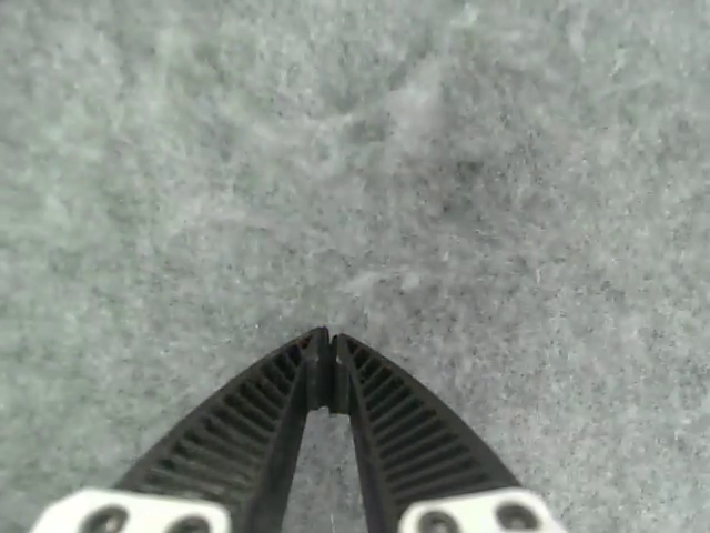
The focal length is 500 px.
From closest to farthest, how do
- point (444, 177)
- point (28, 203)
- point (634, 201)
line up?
point (28, 203)
point (444, 177)
point (634, 201)

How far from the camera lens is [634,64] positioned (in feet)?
0.50

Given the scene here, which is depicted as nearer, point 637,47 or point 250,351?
point 250,351

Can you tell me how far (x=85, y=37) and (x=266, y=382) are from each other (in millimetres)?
81

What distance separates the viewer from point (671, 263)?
6.33 inches

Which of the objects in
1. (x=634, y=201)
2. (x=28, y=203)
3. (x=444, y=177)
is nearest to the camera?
(x=28, y=203)

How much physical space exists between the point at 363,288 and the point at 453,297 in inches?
1.06

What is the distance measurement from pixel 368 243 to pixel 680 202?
4.18 inches

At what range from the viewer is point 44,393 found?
0.11m

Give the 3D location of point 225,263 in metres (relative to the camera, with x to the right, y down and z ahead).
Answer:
(-0.029, 0.001, 0.117)

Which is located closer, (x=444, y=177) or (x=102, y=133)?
(x=102, y=133)

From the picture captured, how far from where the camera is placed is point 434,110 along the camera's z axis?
13.3 cm

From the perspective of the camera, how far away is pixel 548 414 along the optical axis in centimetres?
15.0

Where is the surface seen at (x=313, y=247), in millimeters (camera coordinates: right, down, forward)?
(-9, -3, 124)

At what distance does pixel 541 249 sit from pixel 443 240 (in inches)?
1.27

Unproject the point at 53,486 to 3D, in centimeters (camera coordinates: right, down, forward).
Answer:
(-6.4, 4.9, 10.9)

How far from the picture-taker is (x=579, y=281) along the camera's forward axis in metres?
0.15

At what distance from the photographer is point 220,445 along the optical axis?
8.9 cm

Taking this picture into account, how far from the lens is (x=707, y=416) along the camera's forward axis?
0.17 meters

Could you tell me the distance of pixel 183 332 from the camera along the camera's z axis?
11.4 centimetres

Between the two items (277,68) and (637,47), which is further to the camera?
(637,47)

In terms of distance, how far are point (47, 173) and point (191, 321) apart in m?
0.04
